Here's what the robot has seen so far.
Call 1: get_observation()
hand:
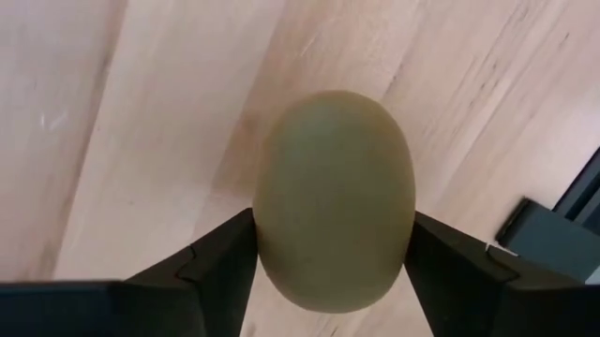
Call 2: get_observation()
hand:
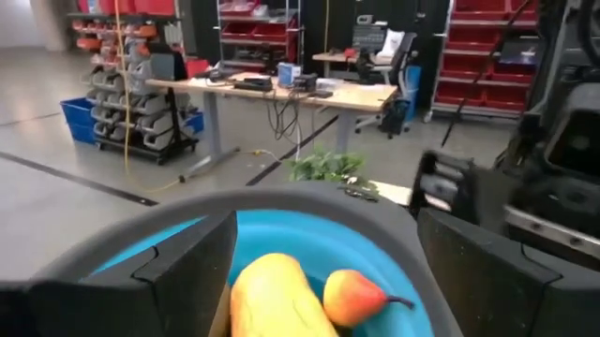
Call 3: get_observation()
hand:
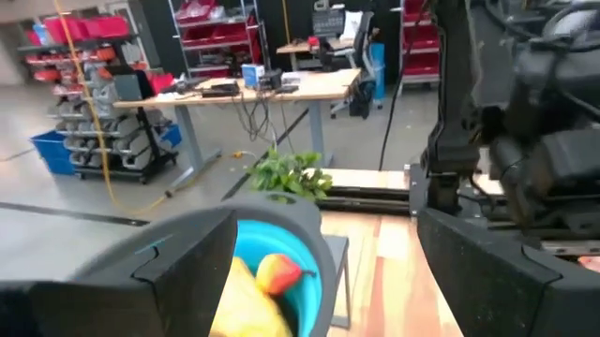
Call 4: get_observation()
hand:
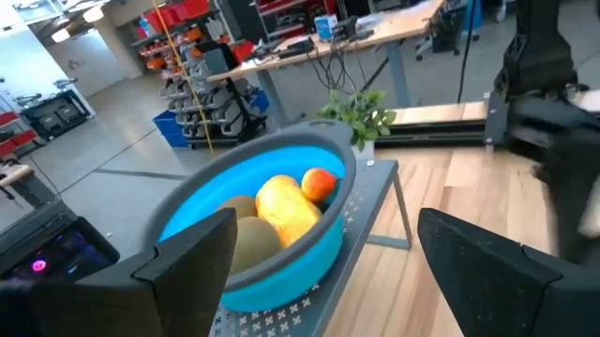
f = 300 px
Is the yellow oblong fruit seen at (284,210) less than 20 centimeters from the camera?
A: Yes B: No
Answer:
B
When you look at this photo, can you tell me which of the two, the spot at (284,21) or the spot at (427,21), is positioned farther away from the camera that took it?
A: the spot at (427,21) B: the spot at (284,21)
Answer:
B
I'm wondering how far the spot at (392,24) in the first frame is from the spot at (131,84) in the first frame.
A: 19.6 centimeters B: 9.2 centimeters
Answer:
B
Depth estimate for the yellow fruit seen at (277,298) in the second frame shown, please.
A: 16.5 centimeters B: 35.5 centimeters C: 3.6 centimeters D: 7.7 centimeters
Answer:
A
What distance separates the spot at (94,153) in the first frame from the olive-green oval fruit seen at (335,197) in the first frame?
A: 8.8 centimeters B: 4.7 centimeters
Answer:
A
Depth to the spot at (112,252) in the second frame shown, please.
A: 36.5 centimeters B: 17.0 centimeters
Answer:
B
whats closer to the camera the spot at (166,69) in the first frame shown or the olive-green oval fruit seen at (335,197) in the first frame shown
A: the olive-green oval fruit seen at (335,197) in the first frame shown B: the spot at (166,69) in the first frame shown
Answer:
A
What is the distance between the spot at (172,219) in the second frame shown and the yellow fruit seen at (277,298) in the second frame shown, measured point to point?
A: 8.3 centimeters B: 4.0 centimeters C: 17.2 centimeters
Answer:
A
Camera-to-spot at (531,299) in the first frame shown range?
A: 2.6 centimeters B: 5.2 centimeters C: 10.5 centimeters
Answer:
B
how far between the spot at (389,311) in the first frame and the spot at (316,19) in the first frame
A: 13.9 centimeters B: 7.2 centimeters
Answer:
A
